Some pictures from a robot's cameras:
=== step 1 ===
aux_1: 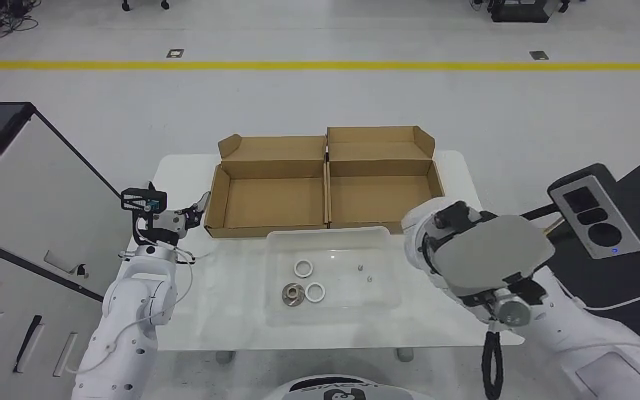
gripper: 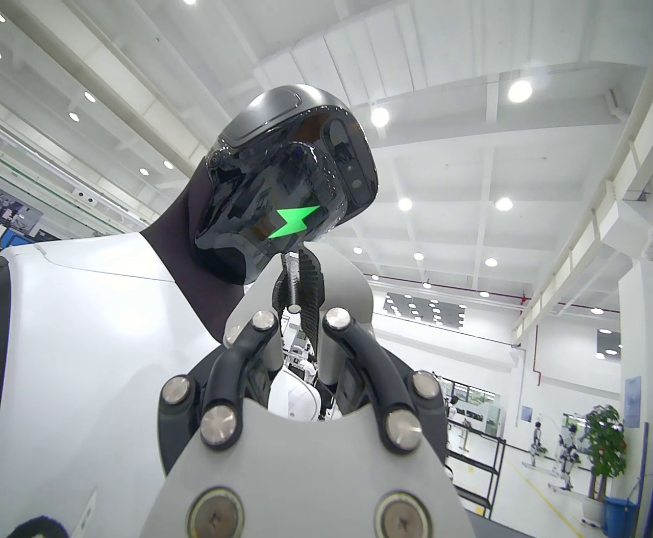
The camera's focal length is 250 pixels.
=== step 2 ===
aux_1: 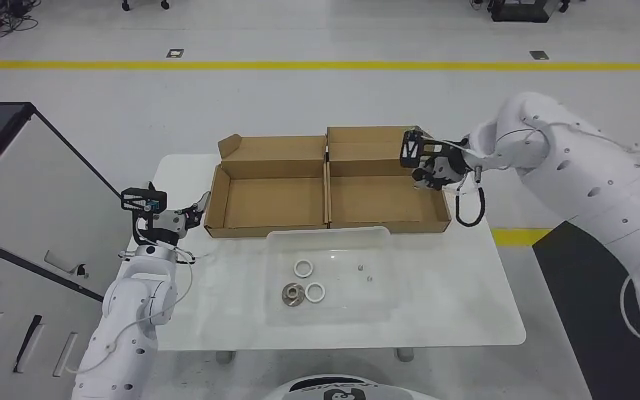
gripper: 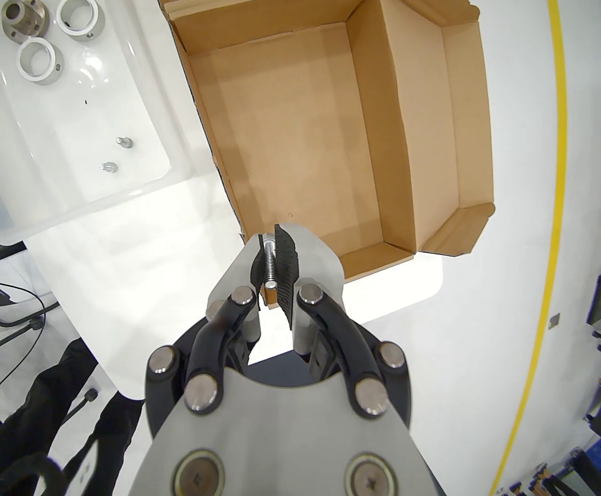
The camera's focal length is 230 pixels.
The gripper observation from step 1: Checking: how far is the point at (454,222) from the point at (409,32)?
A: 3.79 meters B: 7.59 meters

A

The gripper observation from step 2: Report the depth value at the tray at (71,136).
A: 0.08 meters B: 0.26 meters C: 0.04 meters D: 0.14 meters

B

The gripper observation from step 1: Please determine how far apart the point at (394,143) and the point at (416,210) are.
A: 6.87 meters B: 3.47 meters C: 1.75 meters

C

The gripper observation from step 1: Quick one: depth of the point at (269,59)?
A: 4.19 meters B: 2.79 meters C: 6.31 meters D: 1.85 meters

A

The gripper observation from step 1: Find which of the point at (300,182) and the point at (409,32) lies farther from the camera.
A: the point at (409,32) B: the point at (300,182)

A

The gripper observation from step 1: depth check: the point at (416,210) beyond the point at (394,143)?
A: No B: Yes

B

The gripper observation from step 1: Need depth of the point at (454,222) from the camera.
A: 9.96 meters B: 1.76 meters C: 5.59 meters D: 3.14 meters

C

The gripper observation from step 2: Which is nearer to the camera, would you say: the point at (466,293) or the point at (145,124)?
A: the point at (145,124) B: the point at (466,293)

A

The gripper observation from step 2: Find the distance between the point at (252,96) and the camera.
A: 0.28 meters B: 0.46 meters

A

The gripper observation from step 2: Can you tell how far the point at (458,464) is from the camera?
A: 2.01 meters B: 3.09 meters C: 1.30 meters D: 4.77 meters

A

